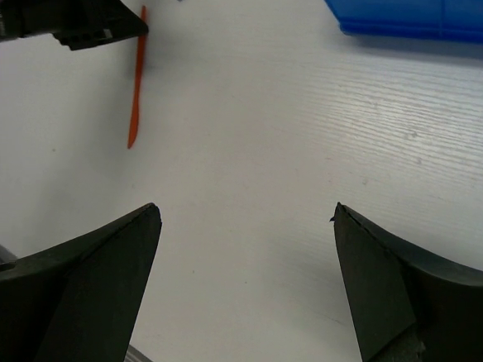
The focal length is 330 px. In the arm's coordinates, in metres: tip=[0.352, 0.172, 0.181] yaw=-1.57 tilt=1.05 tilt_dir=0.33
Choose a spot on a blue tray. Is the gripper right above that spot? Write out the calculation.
Blue tray: at (474, 7)
Going straight down, the gripper lands at: (343, 206)
Error right in the image ≈ 0.101 m
Error up in the image ≈ 0.130 m
Image right, in the arm's axes = (cos(yaw), sin(yaw)) = (cos(-1.57), sin(-1.57)) = (0.001, -1.000)
Image up, in the arm's axes = (-sin(yaw), cos(yaw)) = (1.000, 0.001)
Move = error right × image right + error up × image up = 0.101 × (0.001, -1.000) + 0.130 × (1.000, 0.001) = (0.130, -0.101) m
Target = tip + move = (0.352, 0.172) + (0.130, -0.101) = (0.482, 0.071) m
Distance to move = √(0.130² + (-0.101)²) = 0.165 m
Lined up (within 0.02 m)? 0.165 ≥ 0.02, so no
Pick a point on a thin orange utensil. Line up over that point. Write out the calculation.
Thin orange utensil: at (141, 40)
Going straight down, the gripper lands at: (343, 206)
Error right in the image ≈ -0.264 m
Error up in the image ≈ 0.216 m
Image right, in the arm's axes = (cos(yaw), sin(yaw)) = (cos(-1.57), sin(-1.57)) = (0.001, -1.000)
Image up, in the arm's axes = (-sin(yaw), cos(yaw)) = (1.000, 0.001)
Move = error right × image right + error up × image up = -0.264 × (0.001, -1.000) + 0.216 × (1.000, 0.001) = (0.216, 0.264) m
Target = tip + move = (0.352, 0.172) + (0.216, 0.264) = (0.568, 0.436) m
Distance to move = √(0.216² + 0.264²) = 0.341 m
Already lined up (within 0.02 m)? 0.341 ≥ 0.02, so no
